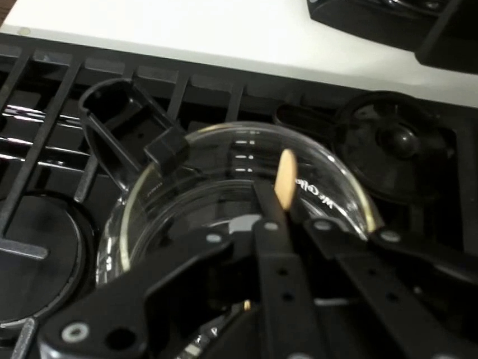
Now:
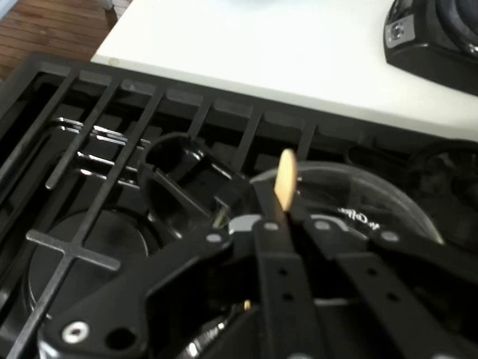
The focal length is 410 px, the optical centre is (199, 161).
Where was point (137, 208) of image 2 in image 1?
[66, 189]
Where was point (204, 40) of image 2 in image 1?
[123, 3]
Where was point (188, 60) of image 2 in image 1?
[108, 26]
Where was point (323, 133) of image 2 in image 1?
[251, 94]
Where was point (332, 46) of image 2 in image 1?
[256, 4]
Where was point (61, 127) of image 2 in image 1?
out of view
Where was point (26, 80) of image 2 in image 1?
out of view
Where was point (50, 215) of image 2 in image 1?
out of view
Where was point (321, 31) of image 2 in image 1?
out of view
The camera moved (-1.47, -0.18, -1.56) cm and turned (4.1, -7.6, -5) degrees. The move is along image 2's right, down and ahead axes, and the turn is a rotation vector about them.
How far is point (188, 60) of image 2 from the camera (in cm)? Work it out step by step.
In image 1: (108, 26)
Lens distortion: small
Without the rotation = (108, 26) rotated by (-4.1, 7.6, 5) degrees = (175, 55)
Shift in x = 175 − 188 = -13 px
Pixels from centre = 175 − 199 = -24 px
Depth = (focal length × move right − pixels from centre × move ahead) ÷ shift = (410 × (-1.47) − (-24) × (-1.56)) ÷ (-13) = (-602.7 − 37.44) ÷ (-13) = -640.14 ÷ (-13) = 49.2 cm
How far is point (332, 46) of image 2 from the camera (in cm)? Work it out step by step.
In image 1: (256, 4)
Lens distortion: small
Without the rotation = (256, 4) rotated by (-4.1, 7.6, 5) degrees = (323, 41)
Shift in x = 323 − 332 = -9 px, too small to triangulate
Depth ≈ 47.0 cm
